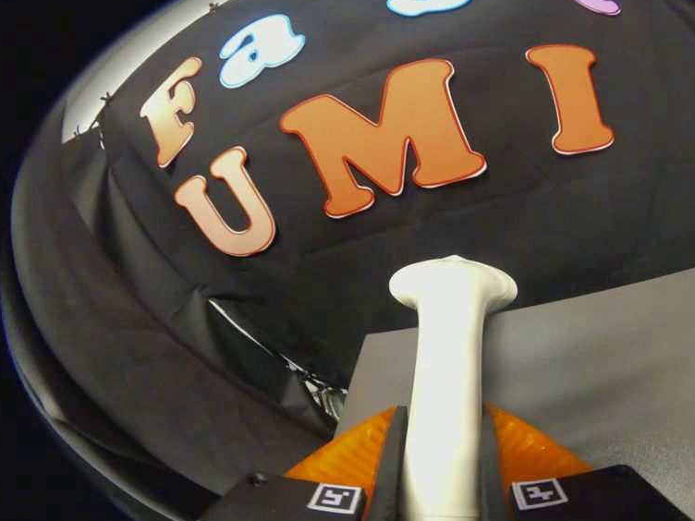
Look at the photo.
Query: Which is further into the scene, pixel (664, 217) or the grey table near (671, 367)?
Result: pixel (664, 217)
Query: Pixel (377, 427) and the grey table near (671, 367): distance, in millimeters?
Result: 229
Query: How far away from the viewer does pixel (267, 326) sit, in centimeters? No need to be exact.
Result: 108
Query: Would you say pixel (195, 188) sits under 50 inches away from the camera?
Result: yes
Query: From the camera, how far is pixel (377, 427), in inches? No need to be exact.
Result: 4
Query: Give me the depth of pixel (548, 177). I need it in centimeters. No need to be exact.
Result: 54
